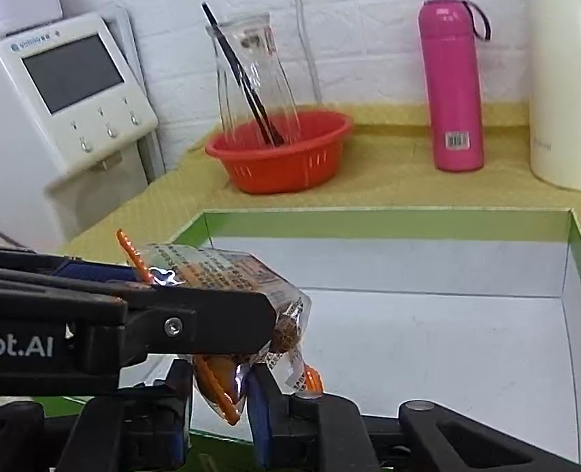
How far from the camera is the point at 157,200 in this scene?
64.8 cm

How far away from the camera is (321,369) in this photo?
31.1cm

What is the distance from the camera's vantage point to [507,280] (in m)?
0.334

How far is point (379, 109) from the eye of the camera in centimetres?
65.5

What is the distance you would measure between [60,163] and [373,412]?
1.786ft

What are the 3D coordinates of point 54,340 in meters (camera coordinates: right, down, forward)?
(-0.041, 0.018, 0.080)

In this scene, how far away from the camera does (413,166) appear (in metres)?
0.609

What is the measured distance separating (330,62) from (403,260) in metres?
0.399

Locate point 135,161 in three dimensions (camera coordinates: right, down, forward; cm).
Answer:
(-26.4, -12.9, 83.4)

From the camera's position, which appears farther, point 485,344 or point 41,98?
point 41,98

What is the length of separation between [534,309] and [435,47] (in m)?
0.331

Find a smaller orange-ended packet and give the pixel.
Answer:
[220, 383]

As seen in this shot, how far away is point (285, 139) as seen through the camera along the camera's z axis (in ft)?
2.026

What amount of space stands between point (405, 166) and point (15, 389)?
0.581 meters

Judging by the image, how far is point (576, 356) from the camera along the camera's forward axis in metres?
0.257

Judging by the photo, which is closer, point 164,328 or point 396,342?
point 164,328

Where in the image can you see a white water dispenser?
(29, 104)

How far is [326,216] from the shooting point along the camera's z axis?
36.3 cm

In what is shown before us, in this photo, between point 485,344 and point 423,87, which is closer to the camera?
point 485,344
